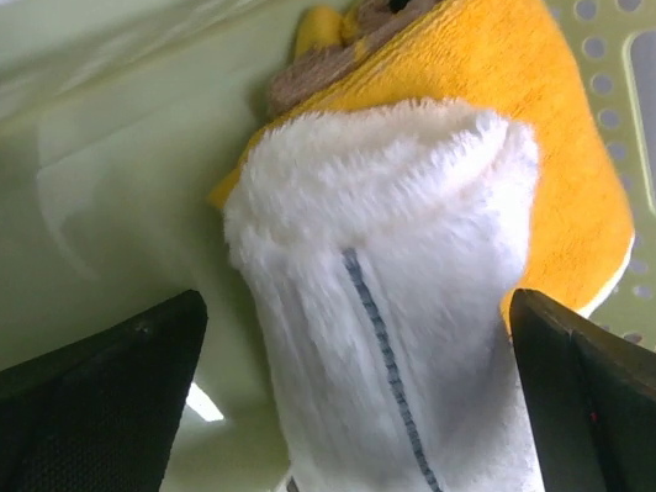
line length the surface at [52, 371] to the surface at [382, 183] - 7.1 cm
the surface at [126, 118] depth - 13.8 cm
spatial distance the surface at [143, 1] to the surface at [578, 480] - 10.5 cm
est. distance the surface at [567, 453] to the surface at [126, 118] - 12.7 cm
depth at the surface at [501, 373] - 12.8 cm
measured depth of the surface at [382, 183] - 11.7 cm
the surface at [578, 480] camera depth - 9.8 cm
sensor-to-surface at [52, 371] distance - 9.2 cm
